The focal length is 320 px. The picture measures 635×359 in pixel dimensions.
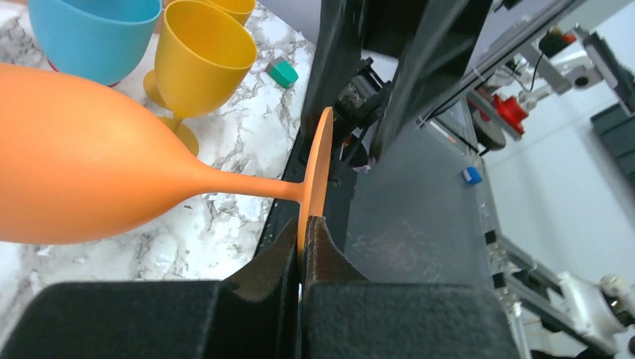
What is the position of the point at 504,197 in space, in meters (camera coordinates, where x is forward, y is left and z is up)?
(2.631, -1.502, -0.112)

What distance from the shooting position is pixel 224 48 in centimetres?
32.7

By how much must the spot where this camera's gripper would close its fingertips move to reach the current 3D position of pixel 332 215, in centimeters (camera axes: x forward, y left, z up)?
(34.9, -2.6, -3.0)

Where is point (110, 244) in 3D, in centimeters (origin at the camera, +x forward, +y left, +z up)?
(30.5, 20.0, -5.9)

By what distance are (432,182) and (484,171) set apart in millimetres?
334

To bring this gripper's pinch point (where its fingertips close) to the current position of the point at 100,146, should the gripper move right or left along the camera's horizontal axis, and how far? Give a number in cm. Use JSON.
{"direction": "left", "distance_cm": 7.6}

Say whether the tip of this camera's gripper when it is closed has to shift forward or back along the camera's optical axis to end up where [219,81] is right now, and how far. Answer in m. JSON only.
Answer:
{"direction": "forward", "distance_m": 0.135}

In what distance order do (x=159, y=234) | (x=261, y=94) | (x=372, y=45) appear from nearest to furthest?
(x=372, y=45) → (x=159, y=234) → (x=261, y=94)

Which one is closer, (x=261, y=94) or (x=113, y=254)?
(x=113, y=254)

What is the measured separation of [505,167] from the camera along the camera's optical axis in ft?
9.09

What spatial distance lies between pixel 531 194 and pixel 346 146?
2.41 meters

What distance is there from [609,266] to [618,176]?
59.5 centimetres

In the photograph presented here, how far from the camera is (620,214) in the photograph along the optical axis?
6.250ft

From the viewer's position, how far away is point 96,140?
0.12 meters

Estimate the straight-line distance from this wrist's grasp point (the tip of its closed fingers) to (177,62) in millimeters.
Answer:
204

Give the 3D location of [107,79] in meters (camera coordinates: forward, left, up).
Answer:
(0.277, 0.184, 0.090)

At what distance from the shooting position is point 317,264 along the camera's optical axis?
89 millimetres

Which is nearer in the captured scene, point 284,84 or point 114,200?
point 114,200

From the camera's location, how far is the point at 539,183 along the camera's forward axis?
7.954 feet

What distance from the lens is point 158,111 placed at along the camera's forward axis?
409 mm

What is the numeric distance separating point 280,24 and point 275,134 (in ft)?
1.06

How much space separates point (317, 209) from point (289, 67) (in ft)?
1.63

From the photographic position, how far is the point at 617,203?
194.3 centimetres

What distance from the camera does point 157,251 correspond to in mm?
327

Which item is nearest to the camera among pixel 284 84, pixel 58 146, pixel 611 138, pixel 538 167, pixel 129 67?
pixel 58 146

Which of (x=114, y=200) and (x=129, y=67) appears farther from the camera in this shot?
(x=129, y=67)

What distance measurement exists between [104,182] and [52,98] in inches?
1.44
